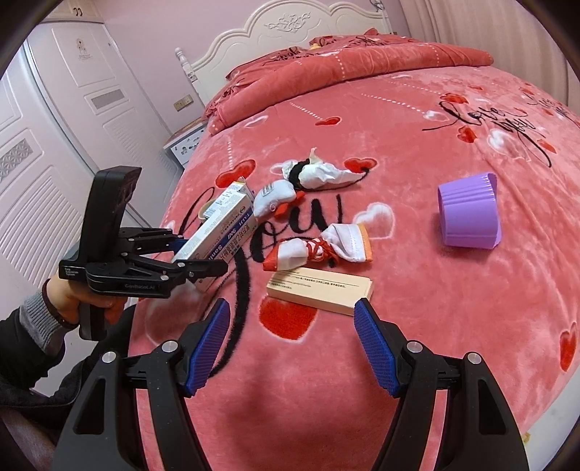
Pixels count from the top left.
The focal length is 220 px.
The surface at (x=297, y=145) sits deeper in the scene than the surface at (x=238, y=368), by 231 millimetres.
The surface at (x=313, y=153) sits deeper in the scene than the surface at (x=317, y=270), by 83 millimetres.
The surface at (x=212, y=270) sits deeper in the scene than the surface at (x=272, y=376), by 57 millimetres.
